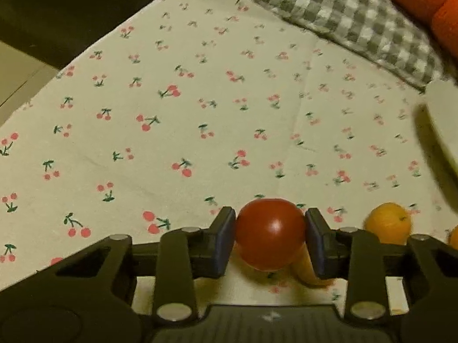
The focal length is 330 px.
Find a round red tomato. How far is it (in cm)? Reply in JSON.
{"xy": [271, 236], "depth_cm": 14.4}
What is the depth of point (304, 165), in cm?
25.1
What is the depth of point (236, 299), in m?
0.16
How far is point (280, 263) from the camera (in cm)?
14.7
